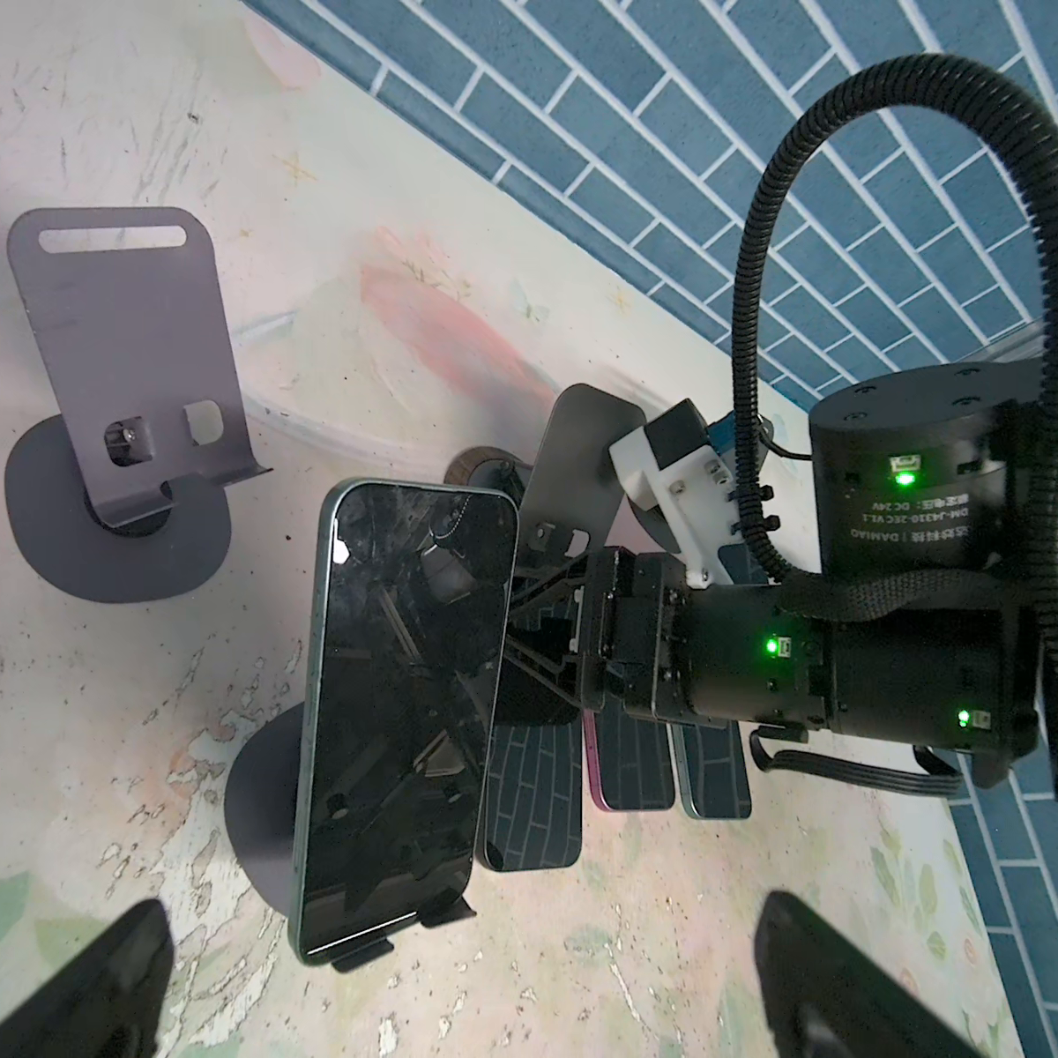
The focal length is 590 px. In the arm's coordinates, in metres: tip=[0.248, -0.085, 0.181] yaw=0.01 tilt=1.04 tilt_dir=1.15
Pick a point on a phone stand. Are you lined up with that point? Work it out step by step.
Phone stand: at (121, 472)
Where the gripper would land, going straight down: (181, 898)
Gap right in the image: about -0.055 m
Gap up in the image: about 0.121 m
Image right, in the arm's axes = (cos(yaw), sin(yaw)) = (cos(0.01), sin(0.01)) = (1.000, 0.010)
Image up, in the arm's axes = (-sin(yaw), cos(yaw)) = (-0.010, 1.000)
Move = gap right * image right + gap up * image up = -0.055 * (1.000, 0.010) + 0.121 * (-0.010, 1.000) = (-0.056, 0.120) m
Goal = tip + move = (0.248, -0.085) + (-0.056, 0.120) = (0.192, 0.035) m
Length of the move = sqrt((-0.056)^2 + 0.120^2) = 0.132 m
Lined up (within 0.02 m)? 0.132 >= 0.02, so no
